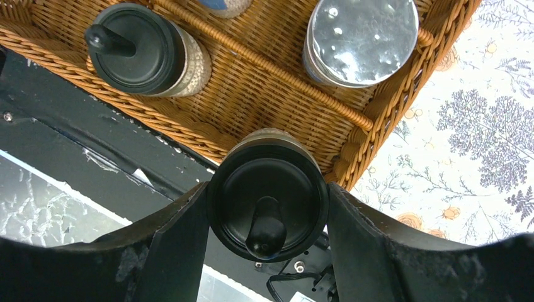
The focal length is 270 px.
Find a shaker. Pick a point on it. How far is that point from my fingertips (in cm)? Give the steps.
Where the fingertips would meet: pixel (268, 187), depth ~ 14.9 cm
Shaker: pixel (362, 31), depth ~ 14.4 cm
Forward = object depth - fingertip depth = 14.4 - 14.9 = -0.5 cm
Right of the fingertips ~ 5.0 cm
Down from the fingertips ~ -8.4 cm
Distance = sqrt(forward**2 + right**2 + down**2) = sqrt((-0.5)**2 + 5.0**2 + (-8.4)**2) = 9.8 cm
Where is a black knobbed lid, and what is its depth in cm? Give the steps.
Position in the image: (267, 195)
Opposite edges: (266, 144), (269, 262)
Span in the image = sqrt((269 - 266)**2 + (262 - 144)**2) = 118 px
Real span ~ 5.3 cm
Depth = focal length * real span / span in the image = 270 * 5.3 / 118 = 12.1 cm
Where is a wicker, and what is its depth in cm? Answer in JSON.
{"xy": [260, 94], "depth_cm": 30.4}
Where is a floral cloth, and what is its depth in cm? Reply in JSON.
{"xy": [448, 178], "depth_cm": 32.6}
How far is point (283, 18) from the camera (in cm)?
28.3
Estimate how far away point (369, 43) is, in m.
0.14
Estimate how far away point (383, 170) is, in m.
0.33
